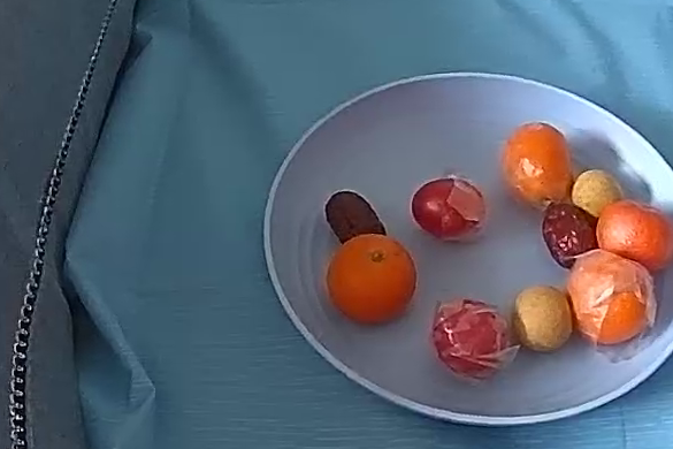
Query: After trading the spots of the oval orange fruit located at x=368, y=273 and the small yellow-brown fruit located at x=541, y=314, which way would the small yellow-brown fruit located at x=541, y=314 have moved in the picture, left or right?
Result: Left
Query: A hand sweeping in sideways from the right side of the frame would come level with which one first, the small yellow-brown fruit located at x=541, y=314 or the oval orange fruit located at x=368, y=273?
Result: The small yellow-brown fruit
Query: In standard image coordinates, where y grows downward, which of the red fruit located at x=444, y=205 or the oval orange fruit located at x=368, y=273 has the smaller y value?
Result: The red fruit
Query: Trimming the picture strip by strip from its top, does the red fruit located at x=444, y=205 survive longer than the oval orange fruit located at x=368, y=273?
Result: No
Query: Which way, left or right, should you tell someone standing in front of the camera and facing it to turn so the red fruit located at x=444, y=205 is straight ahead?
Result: Left
